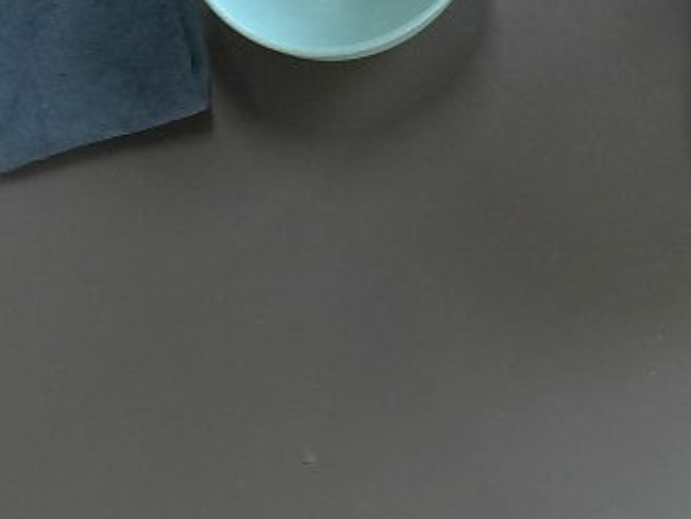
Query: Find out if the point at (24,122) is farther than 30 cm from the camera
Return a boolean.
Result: True
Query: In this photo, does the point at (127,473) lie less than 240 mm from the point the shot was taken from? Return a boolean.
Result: False
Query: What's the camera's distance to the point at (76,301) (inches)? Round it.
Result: It's about 19 in away.
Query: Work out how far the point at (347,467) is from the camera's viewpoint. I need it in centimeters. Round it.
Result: Depth: 45 cm.
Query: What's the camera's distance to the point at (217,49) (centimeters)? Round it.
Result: 47 cm, roughly.
